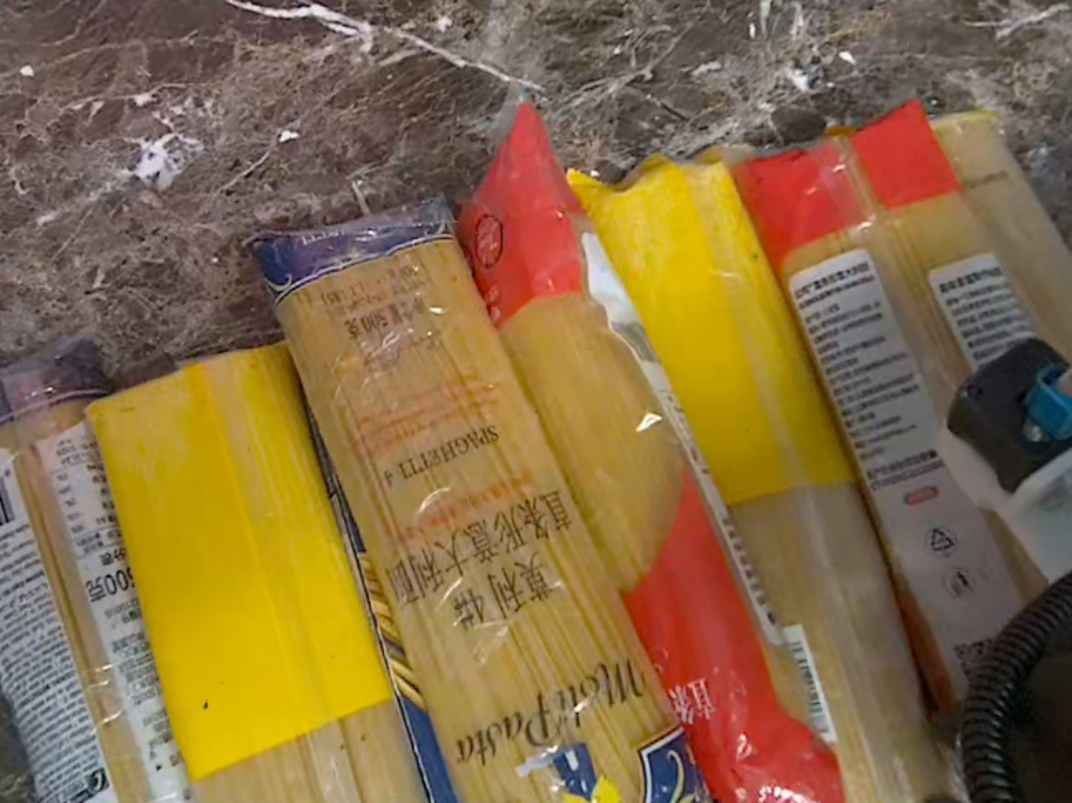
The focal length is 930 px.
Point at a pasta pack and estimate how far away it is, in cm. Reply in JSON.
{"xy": [562, 310], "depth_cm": 36.3}
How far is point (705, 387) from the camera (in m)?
0.39
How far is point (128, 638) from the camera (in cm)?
33.8
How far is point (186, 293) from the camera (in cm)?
42.3
